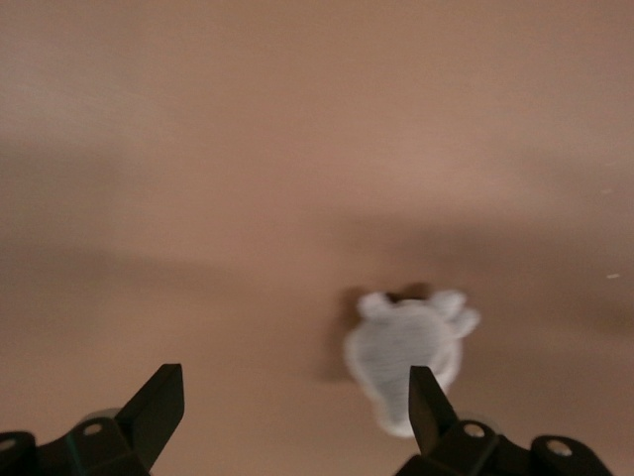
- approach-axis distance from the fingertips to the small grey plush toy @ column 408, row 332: 5.9 inches
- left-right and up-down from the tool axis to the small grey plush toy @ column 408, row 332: 3.3 inches to the right, then 1.0 inches down
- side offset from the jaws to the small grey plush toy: 3.3 inches to the right
